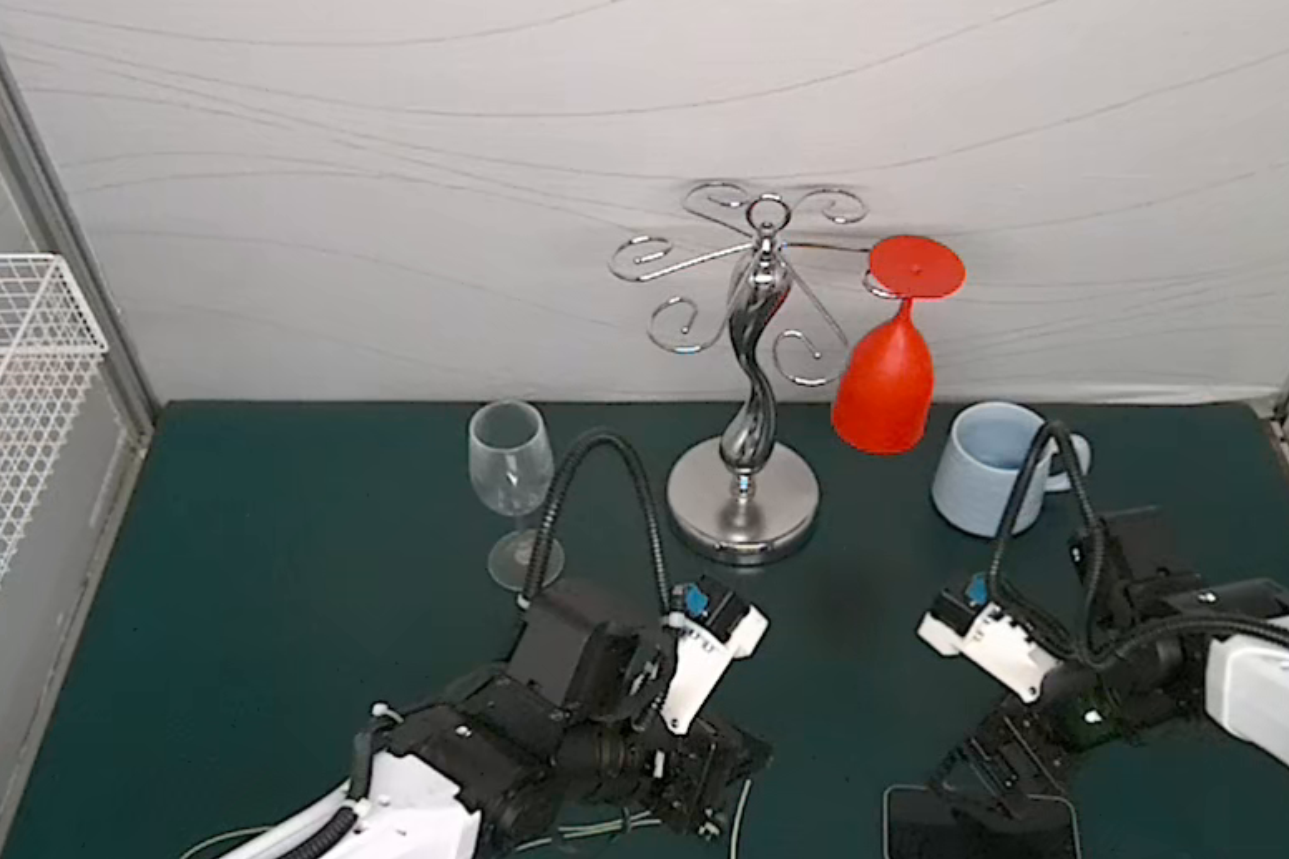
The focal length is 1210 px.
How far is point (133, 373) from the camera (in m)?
1.207
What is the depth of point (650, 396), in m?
1.300
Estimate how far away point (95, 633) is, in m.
1.083
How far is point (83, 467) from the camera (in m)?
1.216
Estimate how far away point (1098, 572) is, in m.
0.749
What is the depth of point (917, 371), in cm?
100.7
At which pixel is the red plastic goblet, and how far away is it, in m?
(882, 402), 0.998 m
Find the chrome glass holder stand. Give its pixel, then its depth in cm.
(751, 495), 115.2 cm
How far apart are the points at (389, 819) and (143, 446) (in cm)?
81.7
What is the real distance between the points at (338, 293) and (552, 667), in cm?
64.7
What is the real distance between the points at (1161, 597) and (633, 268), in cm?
47.6
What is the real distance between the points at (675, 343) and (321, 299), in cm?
43.2
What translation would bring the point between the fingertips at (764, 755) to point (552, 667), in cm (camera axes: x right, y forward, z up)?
-12.6, -16.9, 7.9
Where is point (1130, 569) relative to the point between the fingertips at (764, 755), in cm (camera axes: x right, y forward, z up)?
21.6, -8.1, 12.9
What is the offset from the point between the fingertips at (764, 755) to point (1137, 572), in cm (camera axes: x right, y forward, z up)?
22.1, -7.9, 12.6
